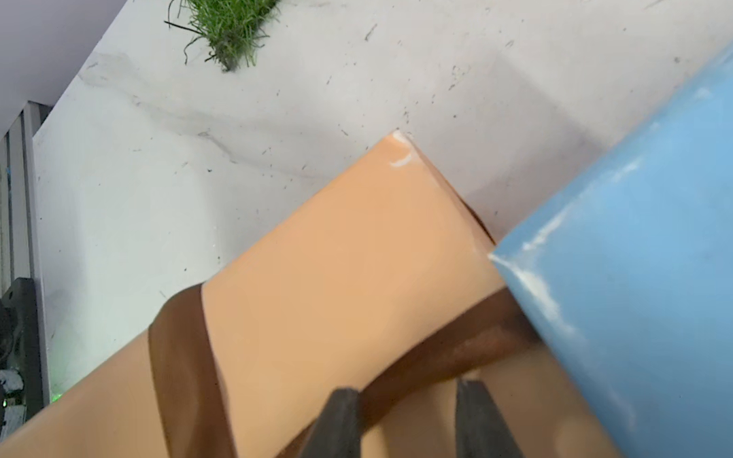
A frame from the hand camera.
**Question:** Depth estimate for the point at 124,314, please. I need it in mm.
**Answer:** Estimated at 313 millimetres.

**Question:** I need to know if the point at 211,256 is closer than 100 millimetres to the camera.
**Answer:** No

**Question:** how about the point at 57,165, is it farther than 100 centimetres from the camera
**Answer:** No

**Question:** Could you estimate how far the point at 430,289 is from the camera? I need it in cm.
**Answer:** 11.0 centimetres.

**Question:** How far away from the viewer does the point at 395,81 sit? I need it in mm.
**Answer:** About 214 millimetres.

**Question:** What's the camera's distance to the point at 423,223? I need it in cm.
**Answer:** It's about 11.6 centimetres away.

